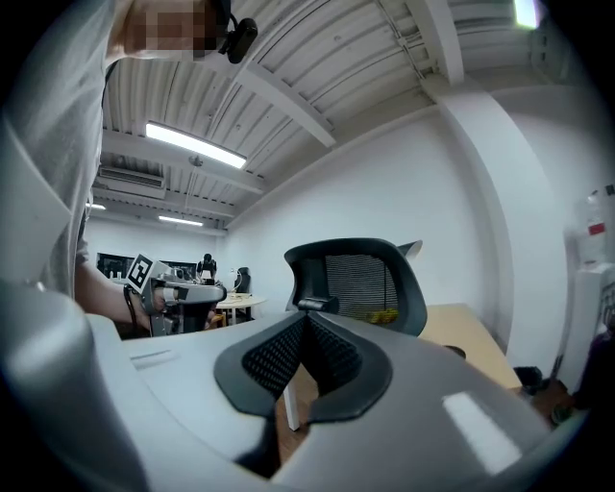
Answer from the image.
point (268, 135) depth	67.5 in
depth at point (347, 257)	9.8 in
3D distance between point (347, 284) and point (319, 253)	3.0 in
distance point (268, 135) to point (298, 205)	42.4 in
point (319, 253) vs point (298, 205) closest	point (319, 253)
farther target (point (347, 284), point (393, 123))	point (393, 123)
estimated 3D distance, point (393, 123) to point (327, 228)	54.8 in
